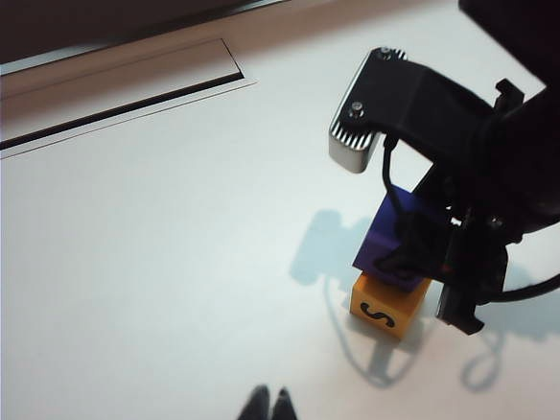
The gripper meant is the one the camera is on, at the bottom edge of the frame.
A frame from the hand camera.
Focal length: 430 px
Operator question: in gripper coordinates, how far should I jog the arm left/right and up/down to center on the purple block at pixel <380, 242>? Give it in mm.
Move the gripper 52 millimetres to the right and 73 millimetres down.
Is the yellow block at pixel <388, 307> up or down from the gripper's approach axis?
Move down.
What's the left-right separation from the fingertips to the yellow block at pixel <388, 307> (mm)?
My estimate is 65 millimetres to the right.
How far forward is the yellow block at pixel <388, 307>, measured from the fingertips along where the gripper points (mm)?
204 millimetres more.
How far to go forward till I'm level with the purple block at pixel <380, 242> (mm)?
Estimated 195 millimetres.
